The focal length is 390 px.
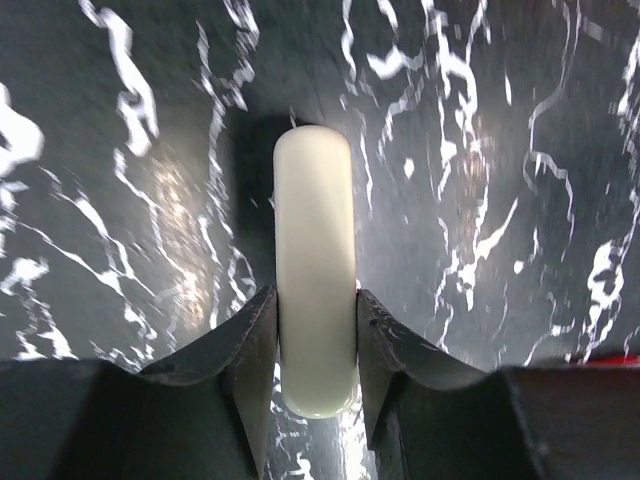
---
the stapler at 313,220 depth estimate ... 13.4 centimetres
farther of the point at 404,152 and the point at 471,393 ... the point at 404,152
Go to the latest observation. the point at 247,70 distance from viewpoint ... 16.2 centimetres
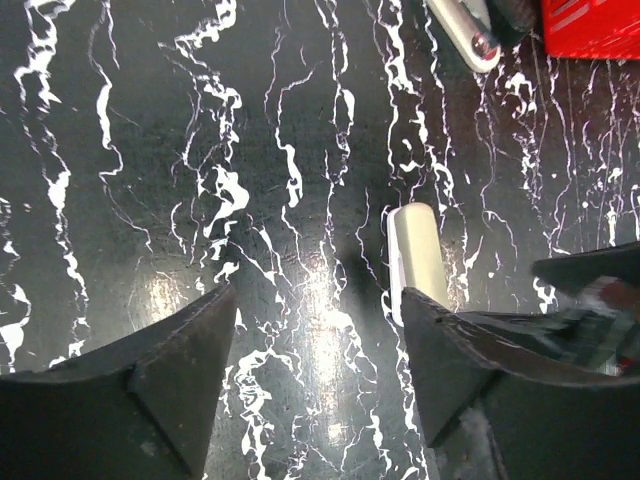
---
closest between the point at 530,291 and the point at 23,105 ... the point at 23,105
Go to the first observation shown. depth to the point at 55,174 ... 16.1 centimetres
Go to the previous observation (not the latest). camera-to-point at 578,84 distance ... 19.0 centimetres
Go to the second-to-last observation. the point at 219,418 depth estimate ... 6.1 centimetres
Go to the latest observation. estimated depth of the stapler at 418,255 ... 30.8 centimetres
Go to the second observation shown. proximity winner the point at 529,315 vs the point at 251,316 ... the point at 529,315
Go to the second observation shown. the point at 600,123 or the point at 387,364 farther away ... the point at 600,123
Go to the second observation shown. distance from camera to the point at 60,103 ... 28.8 centimetres
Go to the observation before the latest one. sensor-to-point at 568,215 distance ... 21.4 centimetres
